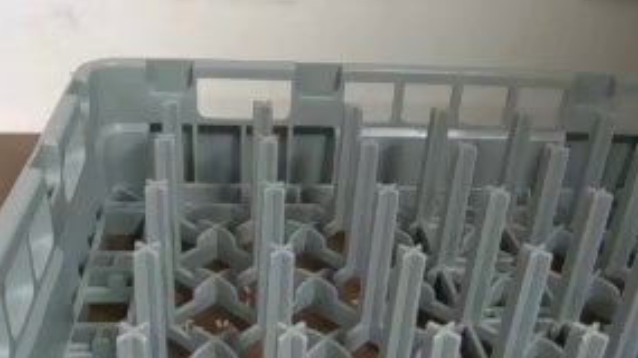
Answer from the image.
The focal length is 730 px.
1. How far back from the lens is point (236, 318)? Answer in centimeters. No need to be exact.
38
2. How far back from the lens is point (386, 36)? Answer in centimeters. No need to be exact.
62
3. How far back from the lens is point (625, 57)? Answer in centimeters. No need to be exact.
66
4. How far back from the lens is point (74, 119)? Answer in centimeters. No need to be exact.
39
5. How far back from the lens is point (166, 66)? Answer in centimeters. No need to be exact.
47
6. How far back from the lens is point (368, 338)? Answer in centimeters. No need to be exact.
36
